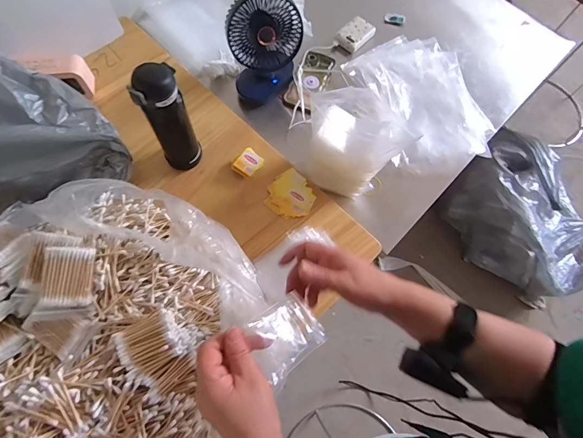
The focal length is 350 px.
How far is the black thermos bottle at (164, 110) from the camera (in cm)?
57.4
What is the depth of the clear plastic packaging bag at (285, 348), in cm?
37.8
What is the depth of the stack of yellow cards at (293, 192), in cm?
66.0
